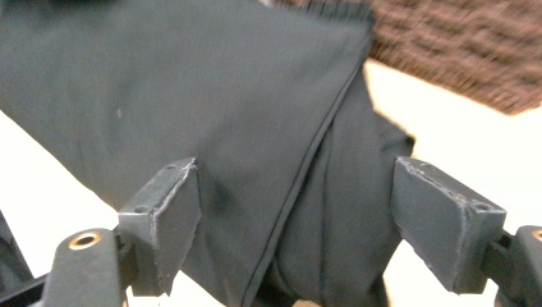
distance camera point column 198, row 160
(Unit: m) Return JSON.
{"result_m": 0.131}
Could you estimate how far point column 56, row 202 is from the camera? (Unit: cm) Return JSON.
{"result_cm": 16.2}
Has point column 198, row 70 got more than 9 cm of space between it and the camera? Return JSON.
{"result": true}
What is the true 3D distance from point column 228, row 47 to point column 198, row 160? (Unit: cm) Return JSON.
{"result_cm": 7.1}
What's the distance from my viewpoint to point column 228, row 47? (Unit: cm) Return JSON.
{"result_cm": 16.0}
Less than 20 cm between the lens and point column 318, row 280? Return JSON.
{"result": true}
